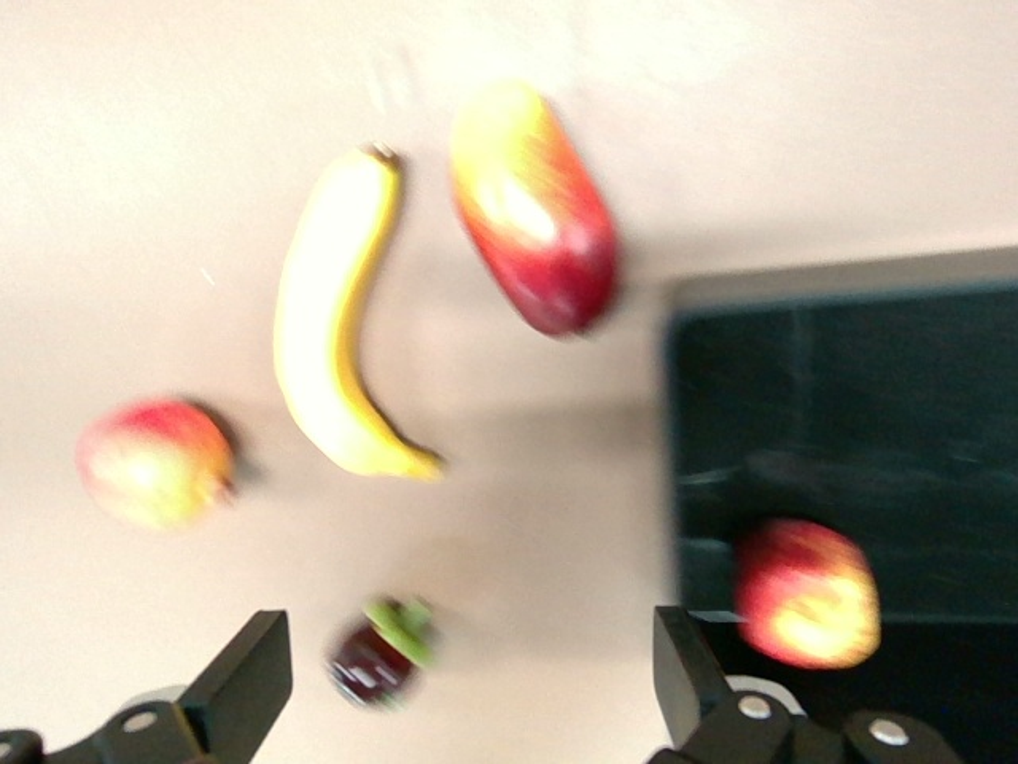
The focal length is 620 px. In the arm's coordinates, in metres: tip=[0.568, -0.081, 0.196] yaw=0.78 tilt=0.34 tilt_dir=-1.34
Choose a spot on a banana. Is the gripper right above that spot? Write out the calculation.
Banana: at (344, 226)
Spot straight below the gripper: (559, 368)
Gap right in the image ≈ -0.107 m
Gap up in the image ≈ 0.082 m
Image right, in the arm's axes = (cos(yaw), sin(yaw)) = (cos(0.78), sin(0.78)) = (0.711, 0.703)
Image up, in the arm's axes = (-sin(yaw), cos(yaw)) = (-0.703, 0.711)
Move = gap right * image right + gap up * image up = -0.107 * (0.711, 0.703) + 0.082 * (-0.703, 0.711) = (-0.134, -0.017) m
Target = tip + move = (0.568, -0.081) + (-0.134, -0.017) = (0.434, -0.098) m
Distance to move = sqrt((-0.134)^2 + (-0.017)^2) = 0.135 m
Lined up (within 0.02 m)? 0.135 >= 0.02, so no
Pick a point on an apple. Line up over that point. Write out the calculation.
Apple: at (807, 604)
Spot straight below the gripper: (559, 368)
Gap right in the image ≈ 0.132 m
Gap up in the image ≈ -0.095 m
Image right, in the arm's axes = (cos(yaw), sin(yaw)) = (cos(0.78), sin(0.78)) = (0.711, 0.703)
Image up, in the arm's axes = (-sin(yaw), cos(yaw)) = (-0.703, 0.711)
Move = gap right * image right + gap up * image up = 0.132 * (0.711, 0.703) + (-0.095) * (-0.703, 0.711) = (0.161, 0.025) m
Target = tip + move = (0.568, -0.081) + (0.161, 0.025) = (0.729, -0.056) m
Distance to move = sqrt(0.161^2 + 0.025^2) = 0.163 m
Lined up to begin with (within 0.02 m)? 0.163 >= 0.02, so no
